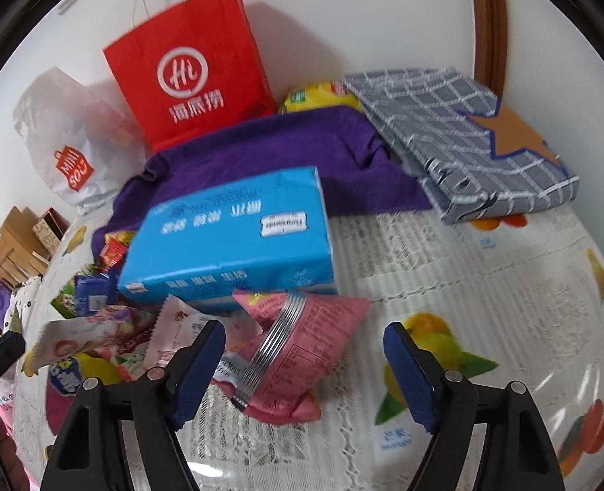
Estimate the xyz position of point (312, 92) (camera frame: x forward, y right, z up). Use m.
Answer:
(0.358, 0.017, 0.256)

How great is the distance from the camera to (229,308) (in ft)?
0.560

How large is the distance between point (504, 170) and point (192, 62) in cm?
42.9

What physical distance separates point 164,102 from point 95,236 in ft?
0.764

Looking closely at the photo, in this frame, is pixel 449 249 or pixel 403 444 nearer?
pixel 403 444

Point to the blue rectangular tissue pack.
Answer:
(234, 242)

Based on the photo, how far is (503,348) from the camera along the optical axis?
0.375 ft

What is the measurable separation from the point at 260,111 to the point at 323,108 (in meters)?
0.097

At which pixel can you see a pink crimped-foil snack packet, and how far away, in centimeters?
[299,355], 10.6 centimeters

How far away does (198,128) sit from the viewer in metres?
0.352

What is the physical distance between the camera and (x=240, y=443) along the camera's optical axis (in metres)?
0.109

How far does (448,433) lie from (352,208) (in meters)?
0.190

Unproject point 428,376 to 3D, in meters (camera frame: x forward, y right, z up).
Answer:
(0.066, 0.042, -0.043)

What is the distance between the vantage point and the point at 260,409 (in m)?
0.104

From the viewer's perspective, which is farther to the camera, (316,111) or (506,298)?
(316,111)

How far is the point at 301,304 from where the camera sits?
4.60 inches

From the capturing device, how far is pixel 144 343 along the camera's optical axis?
13.2 cm

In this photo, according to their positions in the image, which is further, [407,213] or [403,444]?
[407,213]

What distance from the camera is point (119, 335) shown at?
125 millimetres
